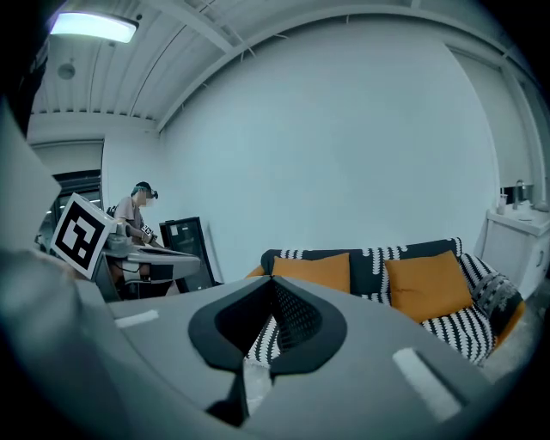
**Not the pixel distance, the real one: how far is the spot at pixel (183,114) from the spot at pixel (234,177)? Tell me briefly.**
I get 62.1 inches.

**How far is the spot at pixel (250,192) from where the picture was taken? Tell me briefly.**
Maybe 43.4 inches.

**What's the as-the-crow-flies distance from the spot at pixel (170,239) to the spot at pixel (159,190)? Tell me briefly.**
I get 47.8 inches.

**Say which is nearer to the lens: the spot at pixel (183,114) or the spot at pixel (170,239). Tell me briefly.**
I'd say the spot at pixel (170,239).

**What's the distance from my viewpoint to the spot at pixel (363,251)? Tell me briefly.**
The depth is 29.3 inches.

**Compute the depth of the spot at pixel (253,247) in camera coordinates. Tell me briefly.**
Approximately 46.8 inches.

**Please determine how far apart the spot at pixel (363,251) and the spot at pixel (250,192) are. Tell me briefly.**
Approximately 38.3 inches.

**Now determine: the spot at pixel (234,177) or the spot at pixel (159,190), which is farther from the camera? Tell me briefly.**
The spot at pixel (159,190), by depth.

